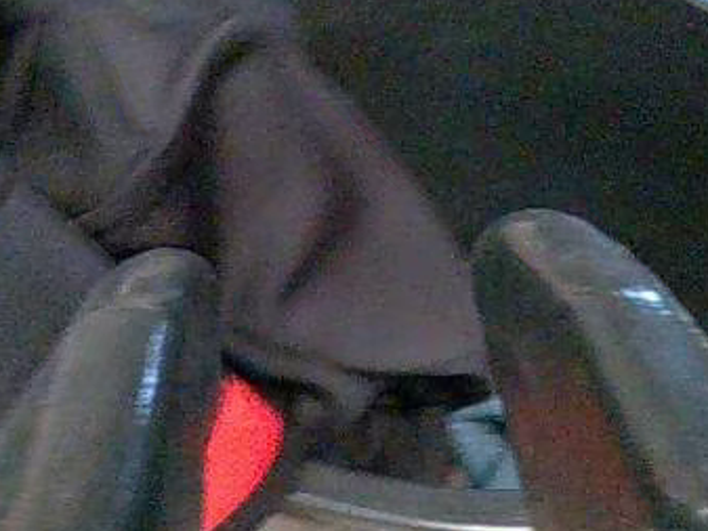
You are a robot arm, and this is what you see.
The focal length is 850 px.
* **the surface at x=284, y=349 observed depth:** 20.2 centimeters
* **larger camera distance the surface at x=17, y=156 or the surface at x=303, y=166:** the surface at x=303, y=166
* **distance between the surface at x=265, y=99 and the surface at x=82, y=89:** 4.6 centimeters
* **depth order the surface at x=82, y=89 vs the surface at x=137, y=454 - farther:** the surface at x=82, y=89
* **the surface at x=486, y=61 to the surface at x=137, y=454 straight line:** 35.6 centimeters
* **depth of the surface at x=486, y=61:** 39.3 centimeters
